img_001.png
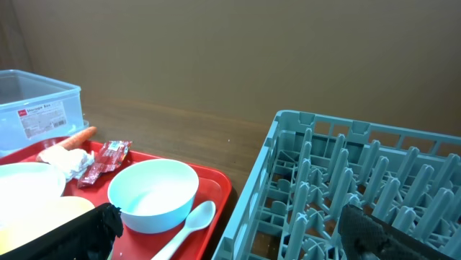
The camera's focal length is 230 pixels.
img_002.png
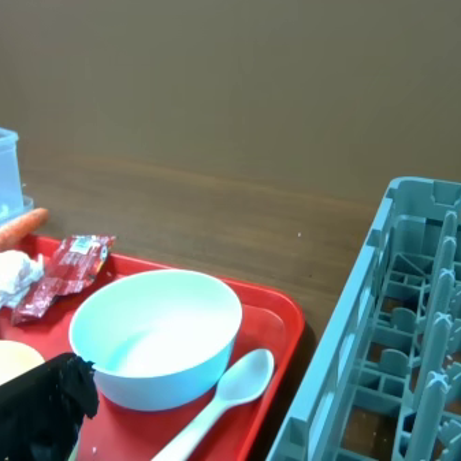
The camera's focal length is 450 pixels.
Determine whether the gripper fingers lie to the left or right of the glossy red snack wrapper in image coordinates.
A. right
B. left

A

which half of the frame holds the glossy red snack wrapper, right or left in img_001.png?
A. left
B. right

A

